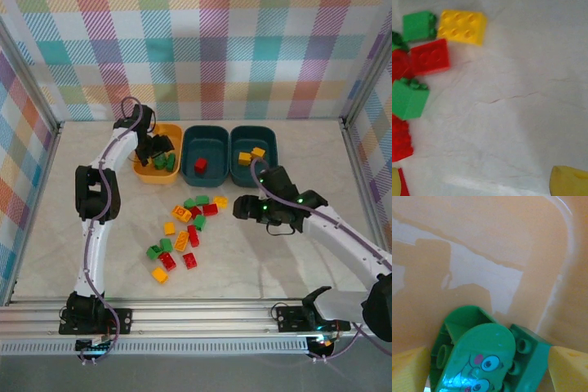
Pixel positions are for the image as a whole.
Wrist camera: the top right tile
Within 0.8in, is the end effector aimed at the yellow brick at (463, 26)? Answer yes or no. No
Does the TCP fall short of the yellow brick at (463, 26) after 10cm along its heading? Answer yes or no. Yes
